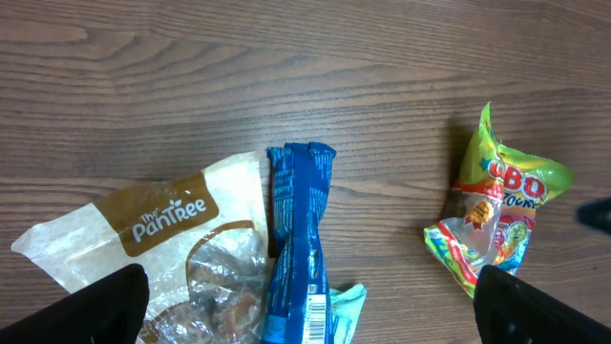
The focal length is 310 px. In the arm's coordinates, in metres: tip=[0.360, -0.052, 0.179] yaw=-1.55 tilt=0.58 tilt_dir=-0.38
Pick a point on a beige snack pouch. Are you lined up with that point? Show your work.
Beige snack pouch: pixel (181, 225)
Going straight down, the gripper lands at: (256, 228)
Error right in the picture ≈ -0.056 m
Error up in the picture ≈ 0.004 m
Picture right, in the arm's axes = (cos(yaw), sin(yaw)) = (cos(-1.55), sin(-1.55)) = (0.021, -1.000)
Picture up, in the arm's axes = (-sin(yaw), cos(yaw)) = (1.000, 0.021)
Move = error right × picture right + error up × picture up = -0.056 × (0.021, -1.000) + 0.004 × (1.000, 0.021) = (0.003, 0.056) m
New position = tip + move = (0.360, -0.052) + (0.003, 0.056) = (0.363, 0.004) m
Length of the move = √(0.003² + 0.056²) = 0.056 m
Lined up (within 0.02 m)? 0.056 ≥ 0.02, so no
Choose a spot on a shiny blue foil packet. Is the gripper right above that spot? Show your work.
Shiny blue foil packet: pixel (298, 319)
Going straight down, the gripper lands at: (256, 228)
Error right in the picture ≈ 0.028 m
Error up in the picture ≈ -0.062 m
Picture right, in the arm's axes = (cos(yaw), sin(yaw)) = (cos(-1.55), sin(-1.55)) = (0.021, -1.000)
Picture up, in the arm's axes = (-sin(yaw), cos(yaw)) = (1.000, 0.021)
Move = error right × picture right + error up × picture up = 0.028 × (0.021, -1.000) + (-0.062) × (1.000, 0.021) = (-0.061, -0.029) m
New position = tip + move = (0.360, -0.052) + (-0.061, -0.029) = (0.299, -0.081) m
Length of the move = √((-0.061)² + (-0.029)²) = 0.068 m
Lined up (within 0.02 m)? 0.068 ≥ 0.02, so no
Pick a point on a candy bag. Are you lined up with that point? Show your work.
Candy bag: pixel (510, 181)
Going straight down, the gripper lands at: (256, 228)
Error right in the picture ≈ 0.240 m
Error up in the picture ≈ 0.042 m
Picture right, in the arm's axes = (cos(yaw), sin(yaw)) = (cos(-1.55), sin(-1.55)) = (0.021, -1.000)
Picture up, in the arm's axes = (-sin(yaw), cos(yaw)) = (1.000, 0.021)
Move = error right × picture right + error up × picture up = 0.240 × (0.021, -1.000) + 0.042 × (1.000, 0.021) = (0.047, -0.239) m
New position = tip + move = (0.360, -0.052) + (0.047, -0.239) = (0.407, -0.291) m
Length of the move = √(0.047² + (-0.239)²) = 0.244 m
Lined up (within 0.02 m)? 0.244 ≥ 0.02, so no
